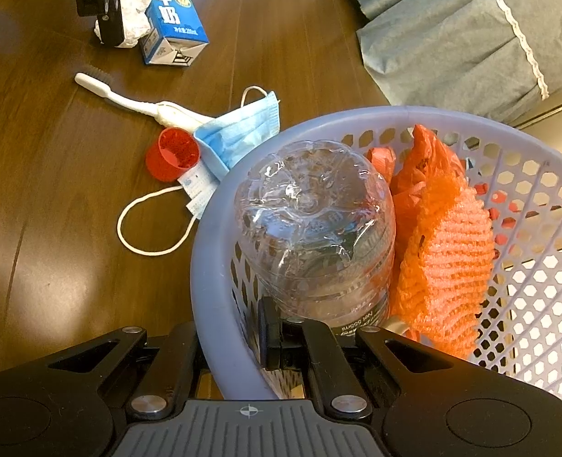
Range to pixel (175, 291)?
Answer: 9.9 inches.
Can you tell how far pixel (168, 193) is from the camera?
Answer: 11.1 inches.
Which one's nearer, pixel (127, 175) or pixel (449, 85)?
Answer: Pixel (127, 175).
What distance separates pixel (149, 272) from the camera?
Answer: 9.5 inches.
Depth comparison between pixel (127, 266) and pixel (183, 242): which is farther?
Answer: Pixel (183, 242).
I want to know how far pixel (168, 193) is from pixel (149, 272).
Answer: 2.9 inches.
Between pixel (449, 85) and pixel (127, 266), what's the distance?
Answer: 32.4 inches.
